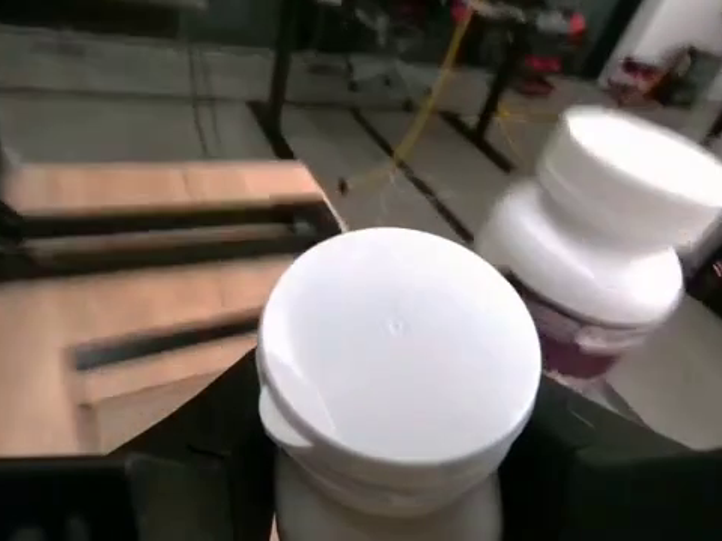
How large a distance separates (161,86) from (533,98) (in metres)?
2.743

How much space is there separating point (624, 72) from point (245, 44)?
297.8 cm

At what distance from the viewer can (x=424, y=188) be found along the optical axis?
240.5 centimetres

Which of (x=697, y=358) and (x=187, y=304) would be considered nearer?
(x=187, y=304)

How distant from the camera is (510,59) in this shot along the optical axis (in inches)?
109.54

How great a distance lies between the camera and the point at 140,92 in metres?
2.432

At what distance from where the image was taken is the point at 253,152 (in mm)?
2269

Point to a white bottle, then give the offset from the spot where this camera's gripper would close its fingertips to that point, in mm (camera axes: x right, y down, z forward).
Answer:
[396,374], offset (2, -4, -44)

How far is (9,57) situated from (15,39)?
250mm

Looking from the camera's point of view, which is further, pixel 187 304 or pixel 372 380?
pixel 187 304

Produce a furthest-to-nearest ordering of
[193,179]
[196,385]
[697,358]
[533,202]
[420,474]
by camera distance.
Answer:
[697,358] → [193,179] → [196,385] → [533,202] → [420,474]

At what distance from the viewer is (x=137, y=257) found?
425 mm

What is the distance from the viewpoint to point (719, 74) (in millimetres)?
3681

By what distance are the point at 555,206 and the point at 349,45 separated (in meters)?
3.419

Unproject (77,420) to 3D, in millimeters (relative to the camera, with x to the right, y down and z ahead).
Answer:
(-189, 100, 307)

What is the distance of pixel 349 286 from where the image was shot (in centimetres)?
7.2

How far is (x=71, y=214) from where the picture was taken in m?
0.436

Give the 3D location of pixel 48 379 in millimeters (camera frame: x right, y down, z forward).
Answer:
(-219, 77, 322)
